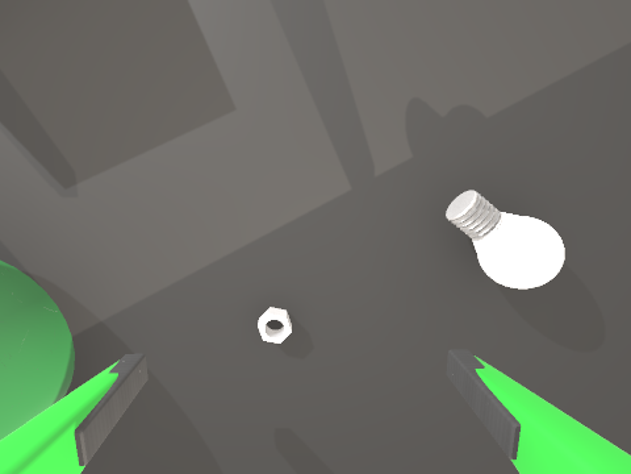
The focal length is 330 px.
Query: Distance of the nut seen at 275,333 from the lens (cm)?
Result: 14.4 centimetres
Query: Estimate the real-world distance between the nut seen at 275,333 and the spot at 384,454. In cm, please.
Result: 8.5 centimetres
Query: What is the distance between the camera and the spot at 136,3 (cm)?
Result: 11.6 centimetres
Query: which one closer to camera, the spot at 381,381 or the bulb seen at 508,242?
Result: the bulb seen at 508,242
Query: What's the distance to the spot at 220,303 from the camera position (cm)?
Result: 14.3 centimetres
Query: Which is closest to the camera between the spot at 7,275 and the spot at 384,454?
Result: the spot at 7,275
